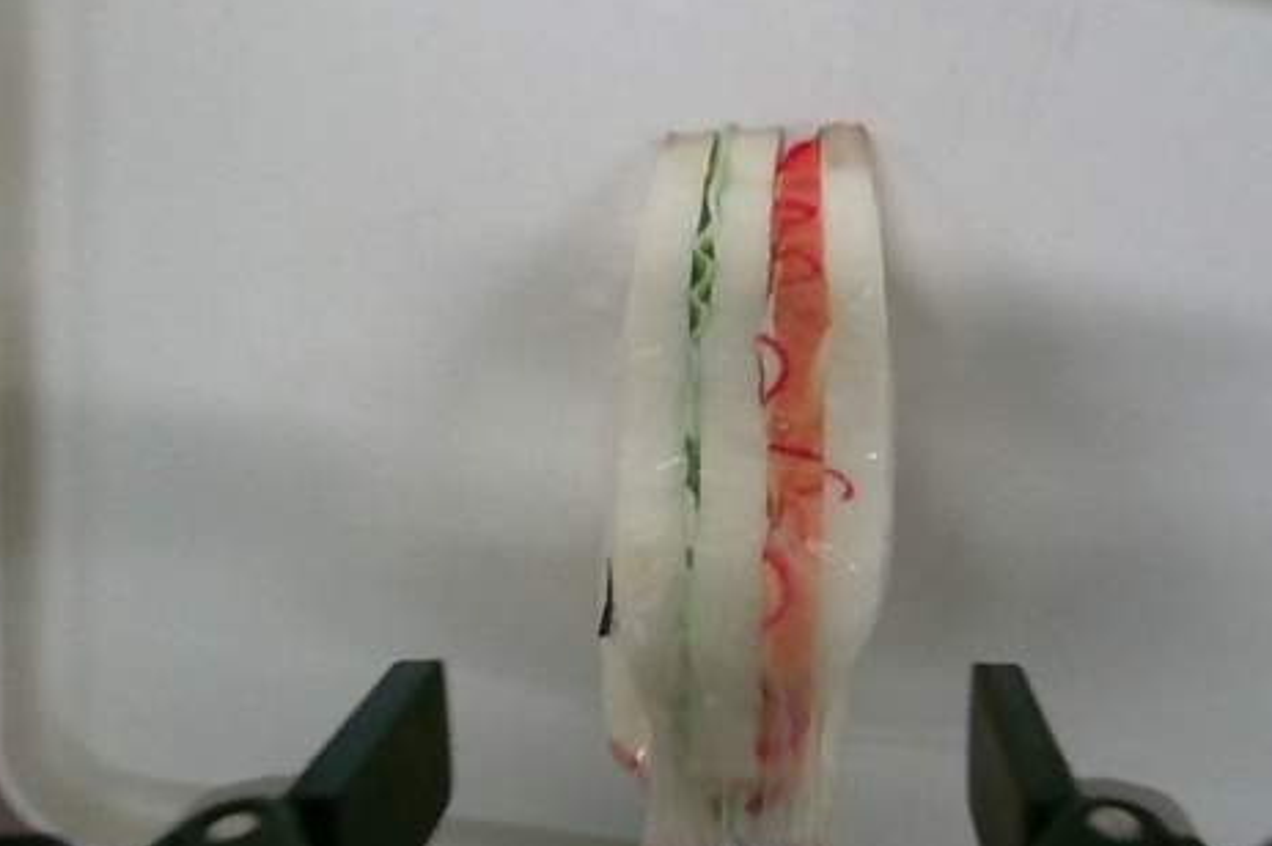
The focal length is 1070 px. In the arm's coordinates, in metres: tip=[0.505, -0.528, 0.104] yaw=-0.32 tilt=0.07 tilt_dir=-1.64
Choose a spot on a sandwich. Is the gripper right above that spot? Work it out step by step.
Sandwich: at (745, 479)
Spot straight below the gripper: (719, 662)
Offset right in the image: about 0.004 m
Offset up in the image: about 0.026 m
Image right, in the arm's axes = (cos(yaw), sin(yaw)) = (cos(-0.32), sin(-0.32)) = (0.949, -0.315)
Image up, in the arm's axes = (-sin(yaw), cos(yaw)) = (0.315, 0.949)
Move = offset right * image right + offset up * image up = 0.004 * (0.949, -0.315) + 0.026 * (0.315, 0.949) = (0.012, 0.023) m
New position = tip + move = (0.505, -0.528) + (0.012, 0.023) = (0.517, -0.505) m
Length of the move = sqrt(0.012^2 + 0.023^2) = 0.026 m
Lined up (within 0.02 m)? 0.026 >= 0.02, so no
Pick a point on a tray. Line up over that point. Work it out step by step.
Tray: at (322, 232)
Spot straight below the gripper: (719, 662)
Offset right in the image: about -0.095 m
Offset up in the image: about 0.060 m
Image right, in the arm's axes = (cos(yaw), sin(yaw)) = (cos(-0.32), sin(-0.32)) = (0.949, -0.315)
Image up, in the arm's axes = (-sin(yaw), cos(yaw)) = (0.315, 0.949)
Move = offset right * image right + offset up * image up = -0.095 * (0.949, -0.315) + 0.060 * (0.315, 0.949) = (-0.071, 0.087) m
New position = tip + move = (0.505, -0.528) + (-0.071, 0.087) = (0.434, -0.441) m
Length of the move = sqrt((-0.071)^2 + 0.087^2) = 0.112 m
Already lined up (within 0.02 m)? 0.112 >= 0.02, so no
